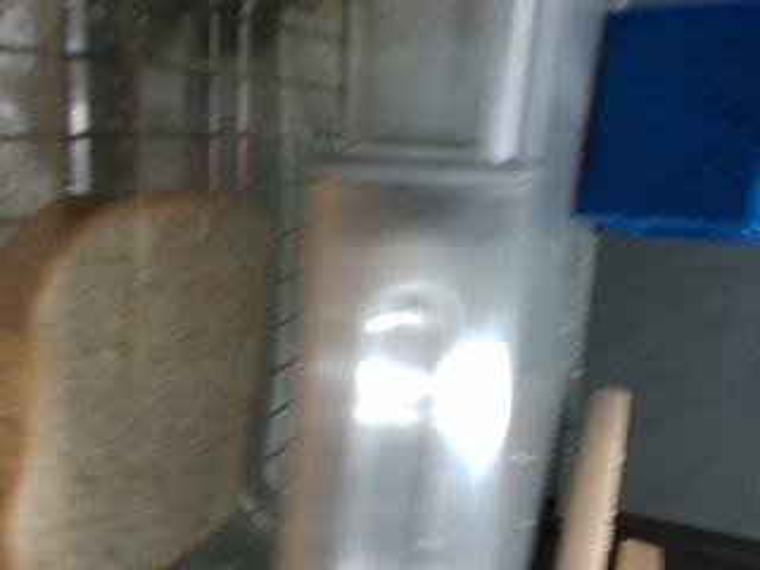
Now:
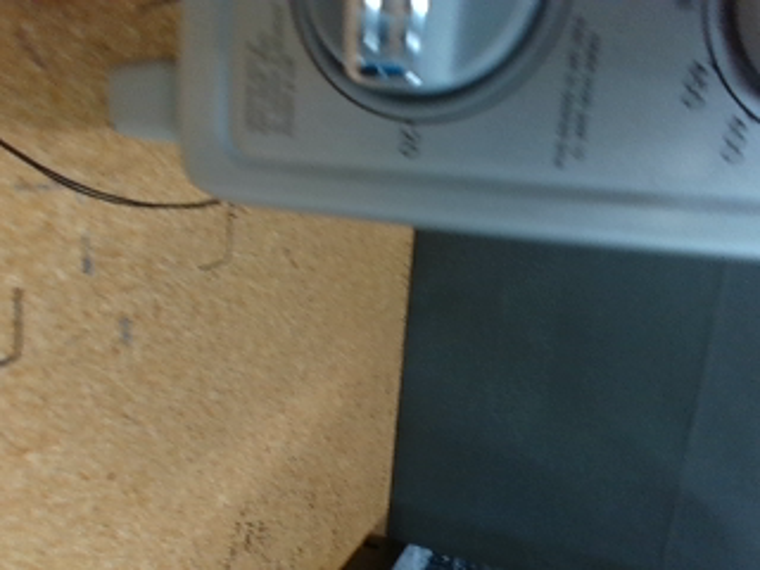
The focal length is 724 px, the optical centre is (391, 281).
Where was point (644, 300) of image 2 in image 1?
out of view
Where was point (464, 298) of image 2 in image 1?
out of view
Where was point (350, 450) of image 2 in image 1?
out of view
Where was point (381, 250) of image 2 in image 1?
out of view
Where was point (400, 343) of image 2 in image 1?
out of view
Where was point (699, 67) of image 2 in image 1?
out of view
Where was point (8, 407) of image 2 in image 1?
out of view
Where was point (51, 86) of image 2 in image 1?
out of view
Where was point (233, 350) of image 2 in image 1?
out of view
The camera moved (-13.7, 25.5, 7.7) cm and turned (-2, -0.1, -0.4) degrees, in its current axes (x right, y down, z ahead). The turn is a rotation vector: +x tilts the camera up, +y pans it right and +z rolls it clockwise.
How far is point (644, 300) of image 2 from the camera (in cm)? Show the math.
In image 1: out of view, so can't triangulate
Depth ≈ 44.1 cm
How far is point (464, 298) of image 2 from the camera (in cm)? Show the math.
In image 1: out of view, so can't triangulate
Depth ≈ 48.4 cm
